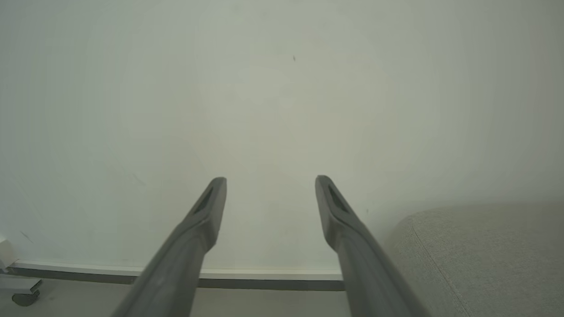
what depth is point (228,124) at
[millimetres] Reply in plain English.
Along the camera's viewing axis, point (228,124) is 459 mm out.
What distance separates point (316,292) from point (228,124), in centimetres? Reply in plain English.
The estimated distance from point (228,124) to point (316,292) is 49.1 cm.
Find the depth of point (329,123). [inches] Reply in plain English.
The distance between the lens and point (329,123) is 17.3 in.
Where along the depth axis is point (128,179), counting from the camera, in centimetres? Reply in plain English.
From the viewpoint of this photo, point (128,179) is 52.3 cm away.
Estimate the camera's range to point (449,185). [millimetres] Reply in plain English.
From where the picture was taken, point (449,185) is about 452 mm away.
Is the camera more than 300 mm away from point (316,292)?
yes
